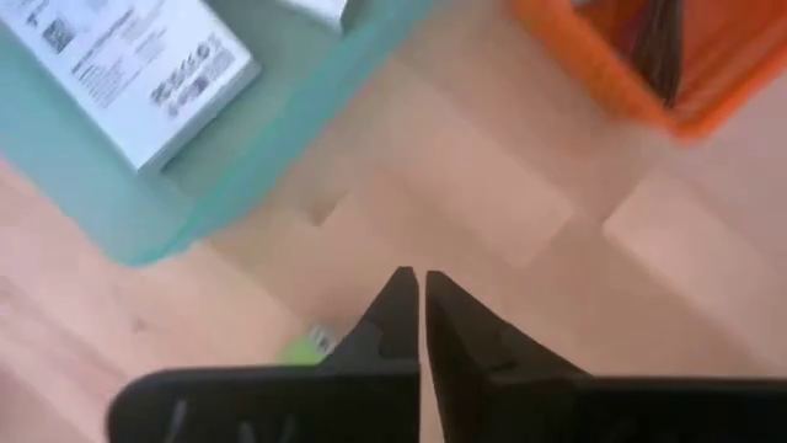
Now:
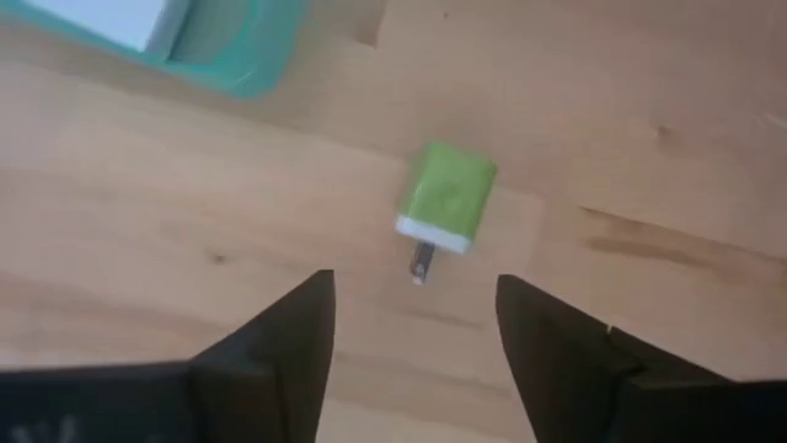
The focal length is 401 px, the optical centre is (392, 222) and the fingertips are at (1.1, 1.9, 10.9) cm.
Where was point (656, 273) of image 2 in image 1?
out of view
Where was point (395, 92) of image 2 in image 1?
[319, 267]
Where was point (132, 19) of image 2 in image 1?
[144, 142]
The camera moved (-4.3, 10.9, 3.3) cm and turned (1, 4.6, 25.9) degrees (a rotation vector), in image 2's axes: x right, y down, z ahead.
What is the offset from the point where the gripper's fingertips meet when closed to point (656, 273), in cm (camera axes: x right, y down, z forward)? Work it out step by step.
In image 1: out of view, so can't triangulate
Depth ≈ 19.8 cm
Right of the camera ≈ 13.2 cm
Down from the camera ≈ 2.6 cm
Offset = (right, down, depth) − fingertips = (13.2, 2.6, 19.8) − (1.1, 1.9, 10.9) = (12.1, 0.7, 8.9) cm
Would closing now pinch that exact spot? no
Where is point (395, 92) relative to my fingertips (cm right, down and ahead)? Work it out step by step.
In image 1: (319, 267)
Lens distortion: small
Without the rotation = (319, 267) rotated by (-1, -4.6, -25.9) degrees = (315, 310)
Shift in y = 310 − 92 = 218 px
Pixels from centre = 310 − 222 = 88 px
Depth = (focal length × move down − pixels from centre × move ahead) / shift = (401 × 10.9 − 88 × 3.3) / 218 = (4370.9 − 290.4) / 218 = 4080.5 / 218 = 18.7 cm
Right of the camera = (x − centre x) × depth / focal length = (395 − 392) × 18.7 / 401 = 0.1 cm
Down from the camera = (y − centre y) × depth / focal length = (92 − 222) × 18.7 / 401 = -6.1 cm
Offset = (right, down, depth) − fingertips = (0.1, -6.1, 18.7) − (1.1, 1.9, 10.9) = (-1.0, -8.0, 7.8) cm
Would closing now pinch that exact spot? no
